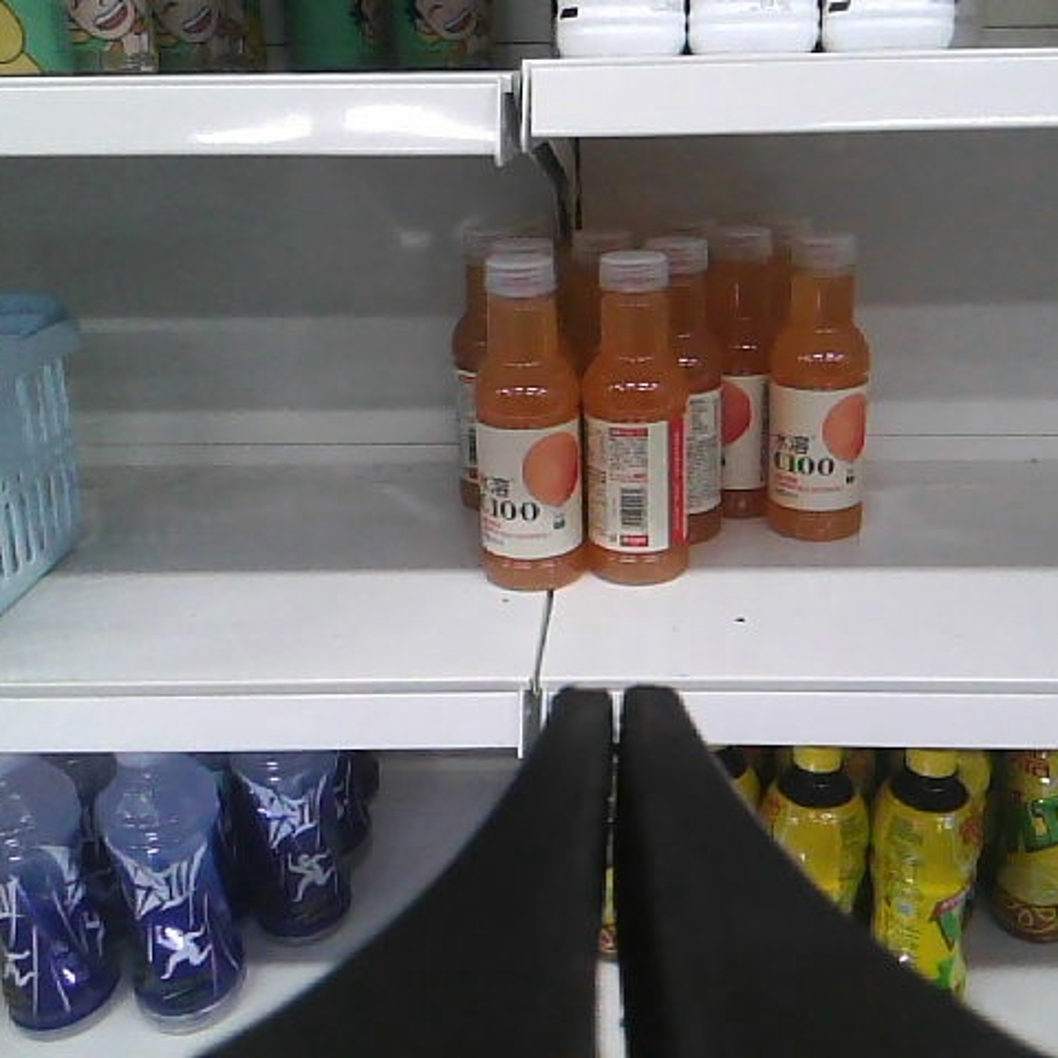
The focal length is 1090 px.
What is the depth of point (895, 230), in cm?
82.0
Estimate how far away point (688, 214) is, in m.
0.828
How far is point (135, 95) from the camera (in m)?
0.449
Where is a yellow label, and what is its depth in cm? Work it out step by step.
Location: (920, 865)
Edges: (872, 885), (969, 893)
Size in the image = √((969 − 872)² + (893 − 885)²) = 97 px
Physical size ≈ 5.8 cm
Depth = focal length × physical size / size in the image = 1090 × 5.8 / 97 = 65.2 cm
